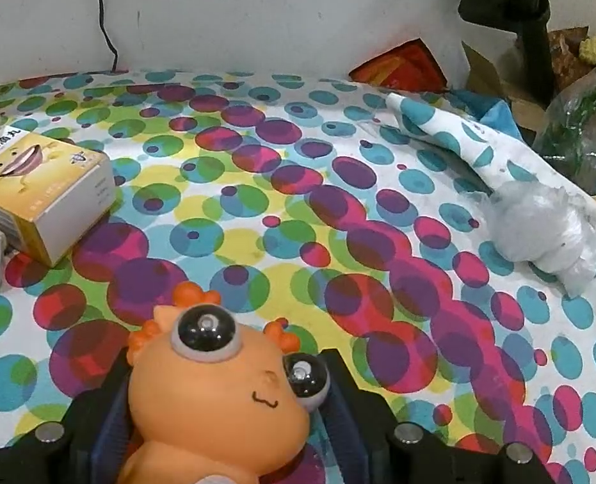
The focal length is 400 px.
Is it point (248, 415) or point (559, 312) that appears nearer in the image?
point (248, 415)

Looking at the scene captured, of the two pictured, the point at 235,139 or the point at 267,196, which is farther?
the point at 235,139

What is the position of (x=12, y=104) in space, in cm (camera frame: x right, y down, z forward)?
(-22.4, -11.5, 24.2)

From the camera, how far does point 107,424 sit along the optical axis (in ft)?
0.236

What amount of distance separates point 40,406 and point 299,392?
9.3cm

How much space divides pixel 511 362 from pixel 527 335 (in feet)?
0.072

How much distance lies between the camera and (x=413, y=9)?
29.3cm

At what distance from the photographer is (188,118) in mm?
248

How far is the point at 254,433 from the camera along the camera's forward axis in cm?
8.2

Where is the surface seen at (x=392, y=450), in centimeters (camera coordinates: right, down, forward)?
(2.2, 4.4, 7.4)

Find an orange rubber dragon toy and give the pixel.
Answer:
(215, 424)

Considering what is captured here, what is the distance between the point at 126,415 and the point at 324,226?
0.132 metres

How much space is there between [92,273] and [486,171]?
0.736ft

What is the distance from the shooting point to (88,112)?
0.791 ft

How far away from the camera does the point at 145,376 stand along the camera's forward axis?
86 mm

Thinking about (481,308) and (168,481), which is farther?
(481,308)

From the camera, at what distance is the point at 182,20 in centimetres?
27.2

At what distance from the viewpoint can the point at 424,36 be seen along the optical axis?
31.3 cm
